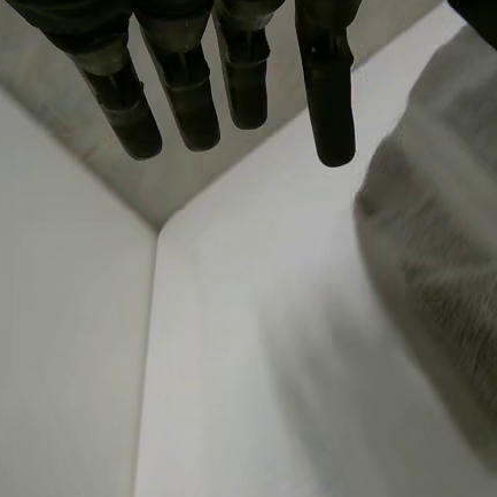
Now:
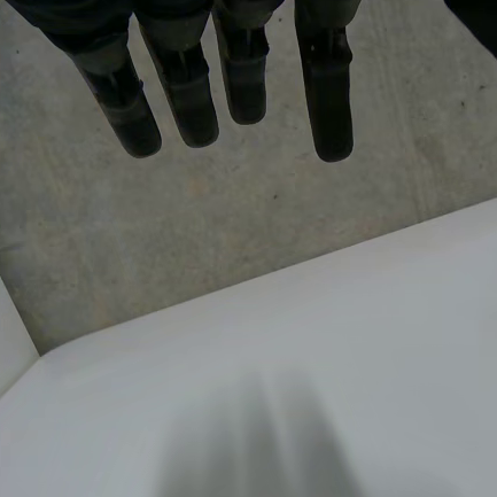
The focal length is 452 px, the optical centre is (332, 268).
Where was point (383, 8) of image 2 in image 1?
out of view
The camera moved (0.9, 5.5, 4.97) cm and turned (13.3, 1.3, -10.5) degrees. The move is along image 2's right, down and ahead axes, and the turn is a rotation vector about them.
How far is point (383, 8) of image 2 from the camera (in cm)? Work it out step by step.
Match in image 1: out of view, so can't triangulate
Estimated depth ~ 61.1 cm
